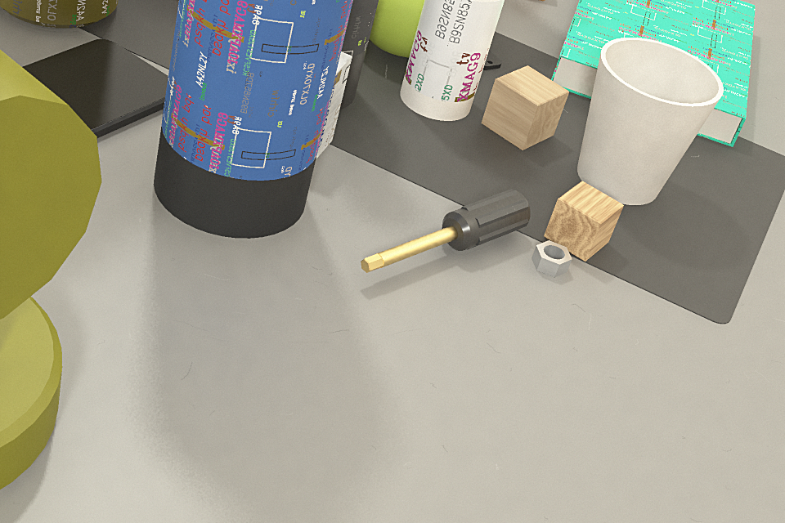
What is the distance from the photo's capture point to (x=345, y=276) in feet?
2.342

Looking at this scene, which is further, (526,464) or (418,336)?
(418,336)

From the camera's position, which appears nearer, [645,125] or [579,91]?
[645,125]

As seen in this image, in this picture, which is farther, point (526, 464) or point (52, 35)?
point (52, 35)

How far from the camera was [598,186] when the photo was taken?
83.3cm

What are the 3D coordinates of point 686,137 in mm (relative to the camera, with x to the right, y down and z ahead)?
(181, -76, 801)

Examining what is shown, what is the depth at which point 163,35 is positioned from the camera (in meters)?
0.868

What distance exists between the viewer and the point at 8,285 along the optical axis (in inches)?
19.39

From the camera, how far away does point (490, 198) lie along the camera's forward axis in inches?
29.88

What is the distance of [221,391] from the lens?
0.624 metres

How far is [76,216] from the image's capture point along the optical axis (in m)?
0.499

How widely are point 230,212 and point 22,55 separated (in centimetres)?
20.5

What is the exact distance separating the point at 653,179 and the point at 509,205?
0.116 metres

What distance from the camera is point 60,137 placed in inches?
18.41

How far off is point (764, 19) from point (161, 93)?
1.874ft

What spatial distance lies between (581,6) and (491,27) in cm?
18.8

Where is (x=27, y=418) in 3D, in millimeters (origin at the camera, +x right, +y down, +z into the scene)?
(-151, 65, 539)
